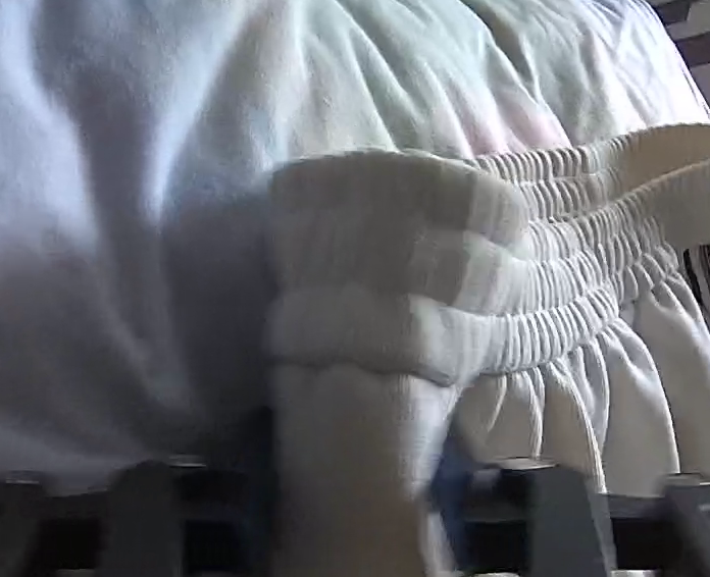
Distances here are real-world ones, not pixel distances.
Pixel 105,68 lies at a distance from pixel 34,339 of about 7.5 cm.
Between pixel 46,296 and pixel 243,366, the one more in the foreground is pixel 46,296.
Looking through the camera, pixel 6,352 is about 13.3 cm away.
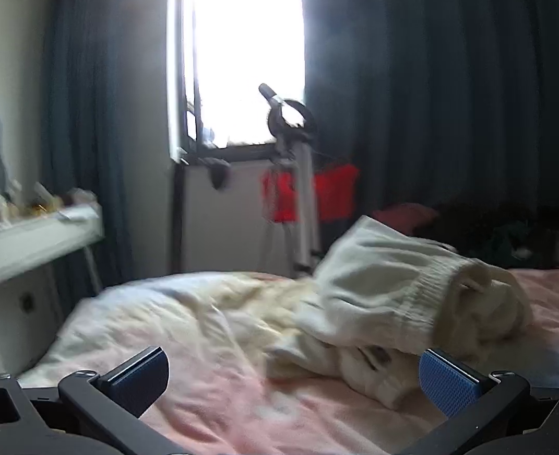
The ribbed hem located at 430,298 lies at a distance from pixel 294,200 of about 99.7 cm.
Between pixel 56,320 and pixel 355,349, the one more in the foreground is pixel 355,349.
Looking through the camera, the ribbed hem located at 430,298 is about 40.6 cm away.
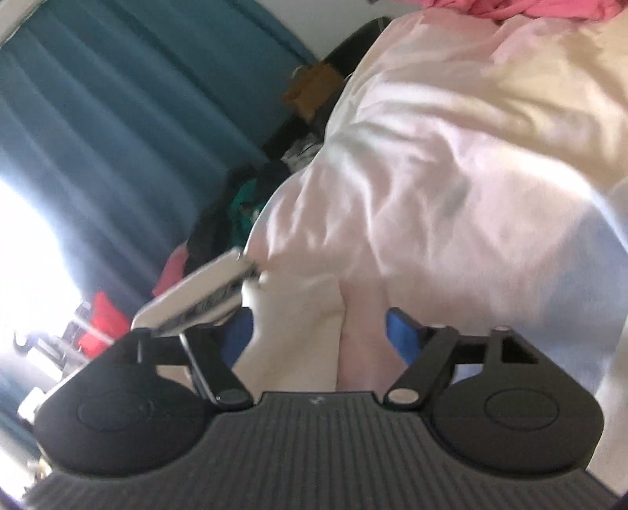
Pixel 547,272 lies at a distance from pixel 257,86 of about 149.1 cm.
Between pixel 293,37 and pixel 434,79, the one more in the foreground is pixel 434,79.
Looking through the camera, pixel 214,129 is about 123.1 cm away.
